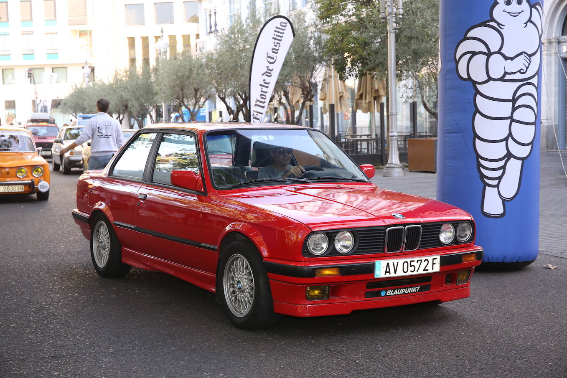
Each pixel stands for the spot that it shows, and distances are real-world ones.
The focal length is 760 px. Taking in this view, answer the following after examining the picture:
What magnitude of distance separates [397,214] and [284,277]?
0.89m

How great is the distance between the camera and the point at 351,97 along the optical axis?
123 ft

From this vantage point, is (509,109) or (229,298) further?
(509,109)

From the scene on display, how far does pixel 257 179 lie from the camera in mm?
5742

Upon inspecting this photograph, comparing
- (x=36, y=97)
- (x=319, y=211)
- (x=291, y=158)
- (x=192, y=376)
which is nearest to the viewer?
(x=192, y=376)

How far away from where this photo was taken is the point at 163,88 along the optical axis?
132 ft

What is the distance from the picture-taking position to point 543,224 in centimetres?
1024

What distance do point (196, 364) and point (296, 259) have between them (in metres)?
0.87

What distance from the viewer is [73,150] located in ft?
78.8

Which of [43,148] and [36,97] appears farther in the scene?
[36,97]

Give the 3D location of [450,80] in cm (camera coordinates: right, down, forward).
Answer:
(162, -106, 736)

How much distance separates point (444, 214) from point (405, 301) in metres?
0.69

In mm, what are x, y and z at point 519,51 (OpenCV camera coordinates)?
(2213, -1292, 7090)

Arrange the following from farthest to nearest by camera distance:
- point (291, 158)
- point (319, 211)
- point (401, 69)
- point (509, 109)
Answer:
point (401, 69), point (509, 109), point (291, 158), point (319, 211)

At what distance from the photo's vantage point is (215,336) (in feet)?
16.4

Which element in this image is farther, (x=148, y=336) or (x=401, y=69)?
(x=401, y=69)

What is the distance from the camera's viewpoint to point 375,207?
5117 millimetres

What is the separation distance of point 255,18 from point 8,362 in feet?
98.2

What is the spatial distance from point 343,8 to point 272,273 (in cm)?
2174

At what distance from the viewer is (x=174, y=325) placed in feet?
17.3

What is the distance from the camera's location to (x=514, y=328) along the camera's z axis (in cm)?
513

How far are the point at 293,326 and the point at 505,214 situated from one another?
2.87 metres

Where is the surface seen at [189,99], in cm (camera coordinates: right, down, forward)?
(-513, -490, 4147)
